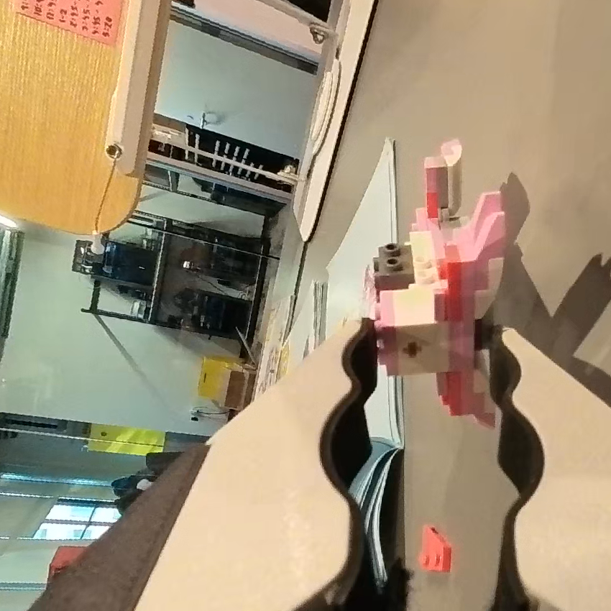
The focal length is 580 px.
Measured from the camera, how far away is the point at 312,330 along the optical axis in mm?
451

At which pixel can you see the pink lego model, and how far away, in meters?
[438, 297], 0.134 meters

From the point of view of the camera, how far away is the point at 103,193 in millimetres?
566

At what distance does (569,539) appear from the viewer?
0.068 metres

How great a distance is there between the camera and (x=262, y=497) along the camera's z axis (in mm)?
85

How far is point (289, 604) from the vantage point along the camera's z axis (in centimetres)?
6.7

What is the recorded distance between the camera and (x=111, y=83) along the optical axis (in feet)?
1.826

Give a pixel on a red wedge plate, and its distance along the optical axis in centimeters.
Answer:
[436,549], 18.3 centimeters
